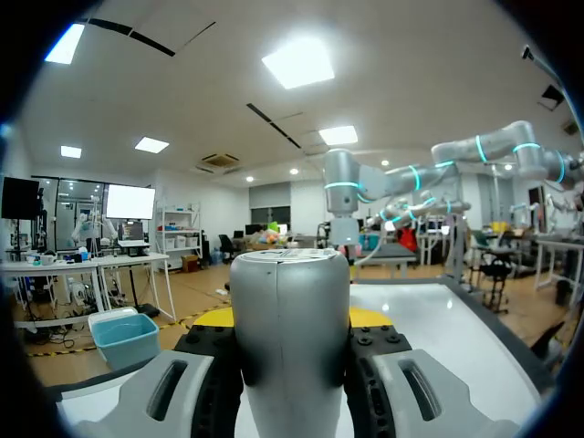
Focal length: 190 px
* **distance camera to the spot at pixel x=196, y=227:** 4752 mm
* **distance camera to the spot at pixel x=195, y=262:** 4125 mm
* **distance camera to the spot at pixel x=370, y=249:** 1840 mm
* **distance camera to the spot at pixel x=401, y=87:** 1637 mm
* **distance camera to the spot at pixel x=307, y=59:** 1329 mm
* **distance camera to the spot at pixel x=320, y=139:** 3312 mm
